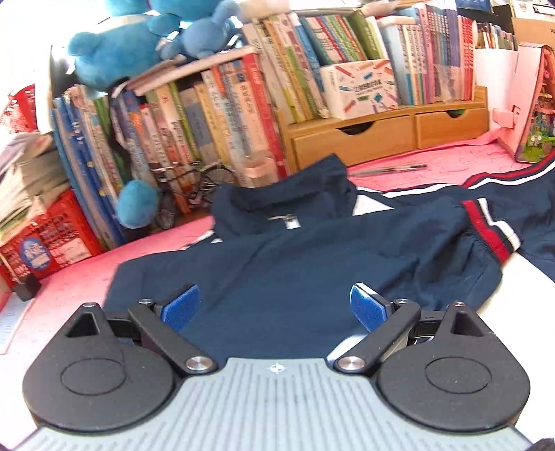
Tell me how far into the scene the spot at pixel (x=69, y=102) sits, measured from the camera. No need to be exact. -> 27 cm
From the camera, how far is the spot at pixel (x=155, y=264)? No need to be exact. -> 27 cm
How far is the spot at pixel (x=285, y=411) from me, looking through this camera? No need to be exact. -> 4 cm
What's farther from the viewpoint: the spot at pixel (x=151, y=346) or the spot at pixel (x=491, y=267)? -> the spot at pixel (x=491, y=267)
